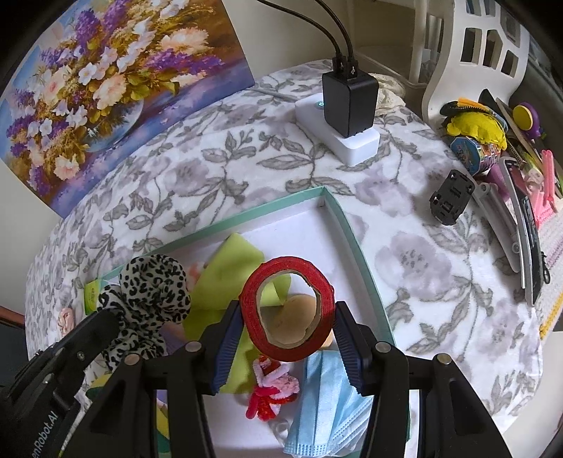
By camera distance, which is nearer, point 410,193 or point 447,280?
point 447,280

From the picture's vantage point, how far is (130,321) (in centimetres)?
11.3

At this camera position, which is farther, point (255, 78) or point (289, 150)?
point (255, 78)

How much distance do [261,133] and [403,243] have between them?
0.220m

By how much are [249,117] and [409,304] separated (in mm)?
317

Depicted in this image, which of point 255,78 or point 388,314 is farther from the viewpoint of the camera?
point 255,78

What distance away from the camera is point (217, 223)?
0.190m

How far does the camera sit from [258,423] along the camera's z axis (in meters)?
0.147

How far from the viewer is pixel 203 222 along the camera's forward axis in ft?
0.752

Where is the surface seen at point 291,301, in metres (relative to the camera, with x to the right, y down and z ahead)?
(0.005, 0.042, 0.165)

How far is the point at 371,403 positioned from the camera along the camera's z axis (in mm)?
120

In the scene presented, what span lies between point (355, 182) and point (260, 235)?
0.114m

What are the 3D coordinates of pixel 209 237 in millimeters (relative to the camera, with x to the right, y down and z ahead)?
(-74, -11, 202)

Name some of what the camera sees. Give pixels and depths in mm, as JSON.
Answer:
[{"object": "blue face mask", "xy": [324, 398], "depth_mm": 121}, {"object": "teal-rimmed box", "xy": [355, 243], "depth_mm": 161}, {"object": "floral tabletop", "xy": [422, 282], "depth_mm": 165}, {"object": "red-and-pink pipe-cleaner twist", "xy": [271, 391], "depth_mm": 139}, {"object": "red tape roll", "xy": [282, 268], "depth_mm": 117}]

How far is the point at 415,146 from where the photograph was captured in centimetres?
21.5

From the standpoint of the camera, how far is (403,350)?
5.91 inches

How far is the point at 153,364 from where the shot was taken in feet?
0.215

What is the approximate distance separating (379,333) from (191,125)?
40.1 centimetres
